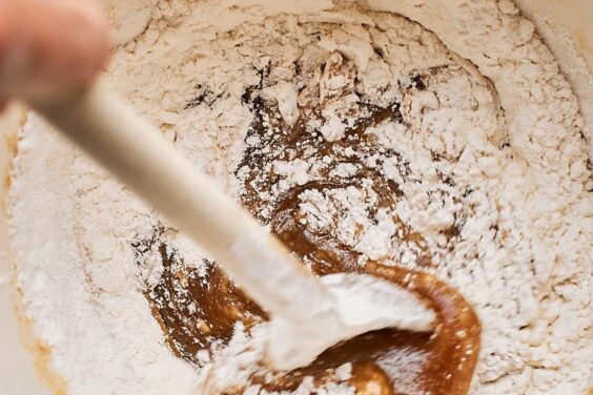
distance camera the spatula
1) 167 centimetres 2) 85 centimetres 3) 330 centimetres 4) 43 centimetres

4

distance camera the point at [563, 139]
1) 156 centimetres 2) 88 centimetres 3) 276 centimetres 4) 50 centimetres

4

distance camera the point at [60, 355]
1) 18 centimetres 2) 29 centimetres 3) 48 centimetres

3

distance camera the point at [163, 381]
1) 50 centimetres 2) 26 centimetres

1

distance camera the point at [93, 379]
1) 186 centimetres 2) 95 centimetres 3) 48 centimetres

3

